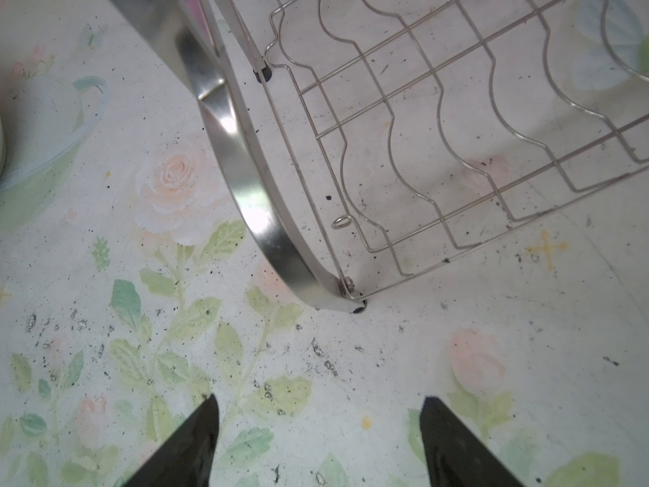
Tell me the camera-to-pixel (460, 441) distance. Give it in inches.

2.7 inches.

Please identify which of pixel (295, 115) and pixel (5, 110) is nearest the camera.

Pixel (295, 115) is nearer.

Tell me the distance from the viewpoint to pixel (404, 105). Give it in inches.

Roughly 9.4 inches from the viewpoint.

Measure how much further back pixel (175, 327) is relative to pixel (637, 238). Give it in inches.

2.3 inches more distance.

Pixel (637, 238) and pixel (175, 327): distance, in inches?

Estimated: 14.1 inches.

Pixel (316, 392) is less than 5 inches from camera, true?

No

